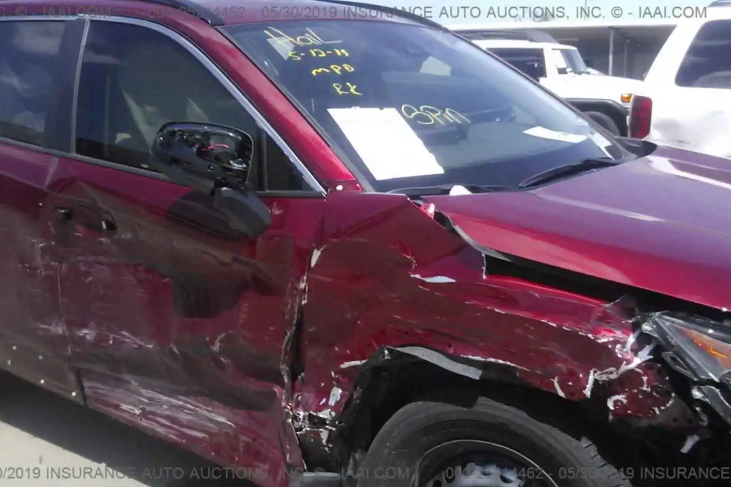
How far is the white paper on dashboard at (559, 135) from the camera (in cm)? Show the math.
Edge pixels: (526, 129), (583, 141)
Real size: about 22.2 cm
Size in the image = sqrt((583 - 526)^2 + (141 - 129)^2) = 58 px
Focal length: about 920 px
Distance from the camera = focal length * real size / size in the image = 920 * 22.2 / 58 = 352.1 cm
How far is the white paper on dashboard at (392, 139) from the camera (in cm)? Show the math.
Edge pixels: (327, 110), (443, 172)
Real size: about 41.0 cm
Size in the image = sqrt((443 - 327)^2 + (172 - 110)^2) = 132 px
Distance from the camera = focal length * real size / size in the image = 920 * 41.0 / 132 = 285.8 cm
